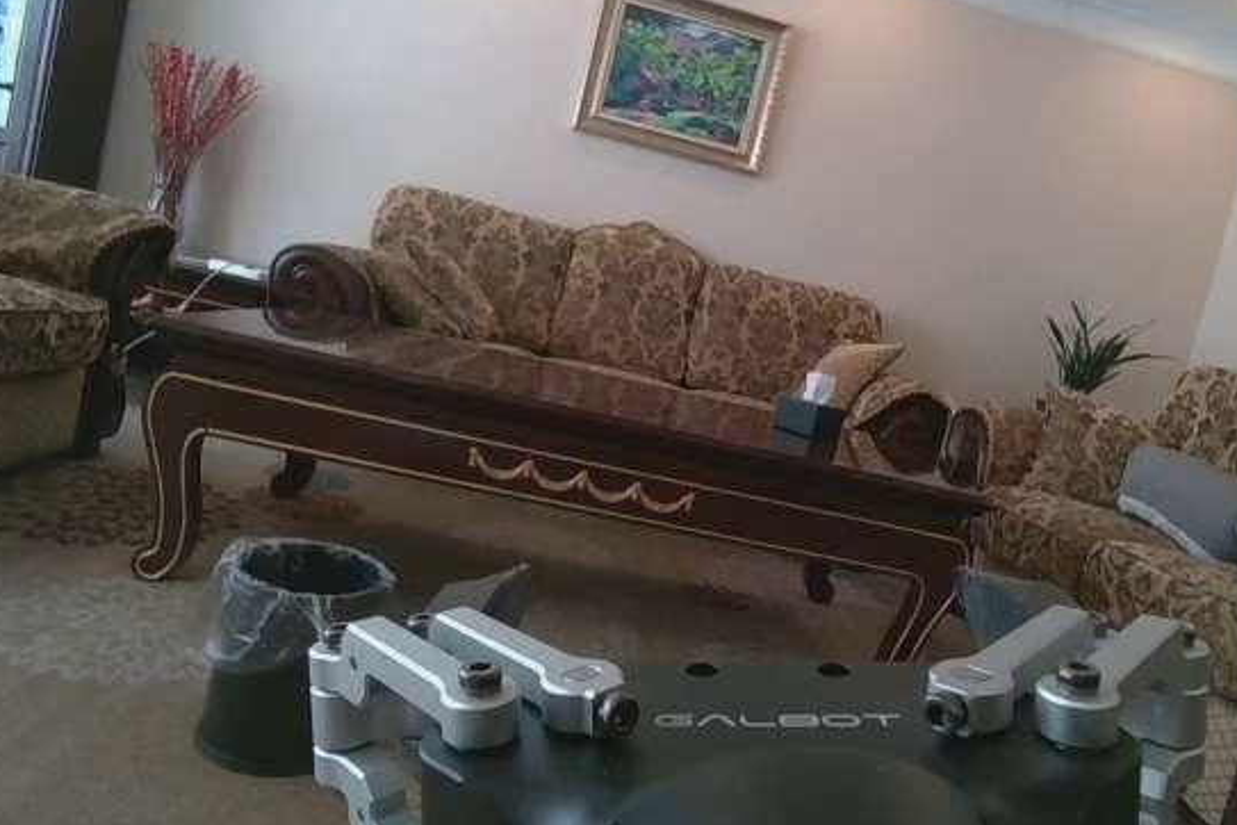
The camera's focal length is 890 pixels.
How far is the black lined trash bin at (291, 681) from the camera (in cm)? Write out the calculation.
True span ≈ 33.6 cm
Opposite edges: (279, 776), (309, 541)
Span in the image = √((309 − 279)² + (776 − 541)²) = 237 px
Distance from the camera = focal length × true span / span in the image = 890 × 33.6 / 237 = 126.2 cm
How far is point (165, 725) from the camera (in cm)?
125.0
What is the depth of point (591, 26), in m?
3.64
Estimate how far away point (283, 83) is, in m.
3.53
